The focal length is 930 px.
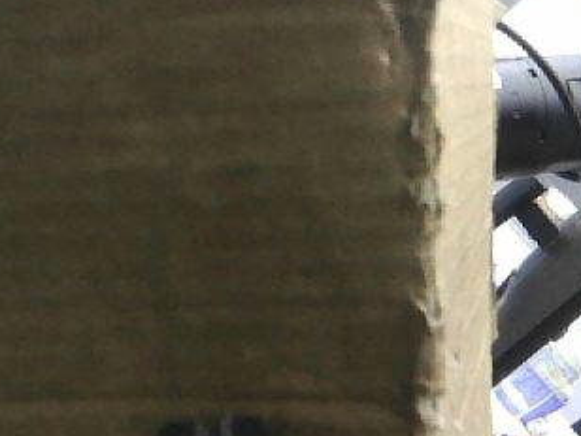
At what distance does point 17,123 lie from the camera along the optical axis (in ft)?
0.363

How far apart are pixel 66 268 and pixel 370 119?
4.1 centimetres

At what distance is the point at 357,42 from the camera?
0.350ft

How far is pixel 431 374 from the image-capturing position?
0.114 metres

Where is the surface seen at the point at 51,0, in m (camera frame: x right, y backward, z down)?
(-0.028, -0.108, -0.026)

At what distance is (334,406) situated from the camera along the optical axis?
11.4 centimetres

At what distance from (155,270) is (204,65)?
2.5cm

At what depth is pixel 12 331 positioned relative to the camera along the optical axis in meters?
0.115

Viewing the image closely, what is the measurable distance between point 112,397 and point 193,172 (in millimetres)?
31

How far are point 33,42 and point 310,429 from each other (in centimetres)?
5.8

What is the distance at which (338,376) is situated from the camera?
11.4 centimetres

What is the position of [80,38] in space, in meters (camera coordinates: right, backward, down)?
(-0.025, -0.109, -0.021)

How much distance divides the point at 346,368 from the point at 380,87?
1.33 inches

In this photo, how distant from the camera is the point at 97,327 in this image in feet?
0.374

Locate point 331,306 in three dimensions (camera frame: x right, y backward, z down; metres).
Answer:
(0.005, -0.112, 0.011)

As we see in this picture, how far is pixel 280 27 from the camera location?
0.351ft

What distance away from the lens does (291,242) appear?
111mm

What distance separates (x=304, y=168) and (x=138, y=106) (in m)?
0.021
